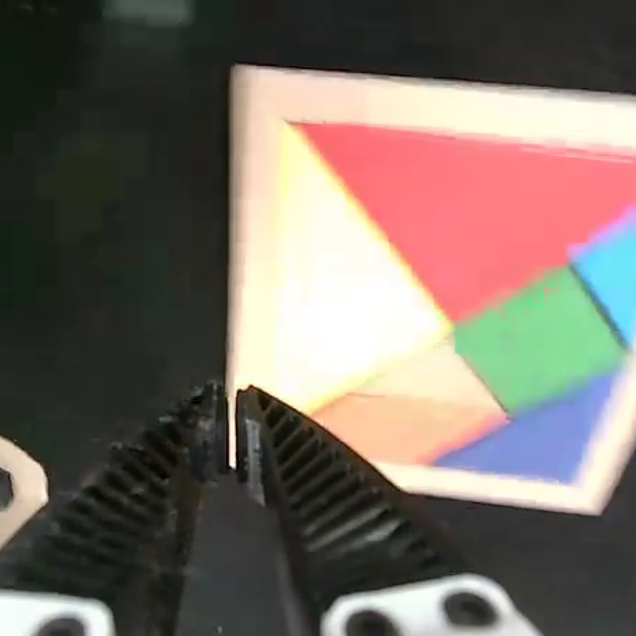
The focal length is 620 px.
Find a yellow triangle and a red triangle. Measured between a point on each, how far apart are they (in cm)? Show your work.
Yellow triangle: at (356, 311), depth ≈ 18.3 cm
Red triangle: at (482, 213), depth ≈ 16.5 cm
Gap across the image ≈ 4.0 cm
Depth gap = 18.3 − 16.5 = 1.8 cm
Distance = √(gap across the image² + depth gap²) = √(4.0² + 1.8²) = 4.4 cm
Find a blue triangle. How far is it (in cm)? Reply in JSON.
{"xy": [541, 444], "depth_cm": 20.6}
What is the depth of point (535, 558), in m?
0.233
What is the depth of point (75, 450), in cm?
21.6
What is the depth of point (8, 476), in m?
0.223
